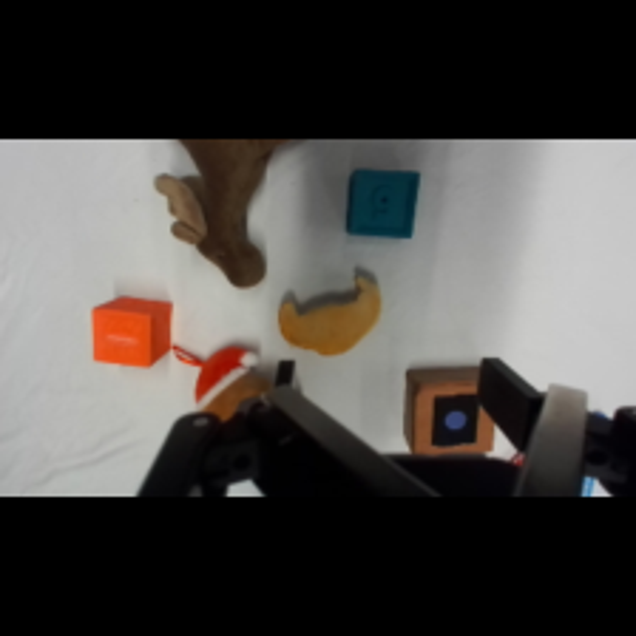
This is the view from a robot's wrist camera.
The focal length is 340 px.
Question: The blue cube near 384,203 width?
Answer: 6.0 cm

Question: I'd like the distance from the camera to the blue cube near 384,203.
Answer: 30.4 cm

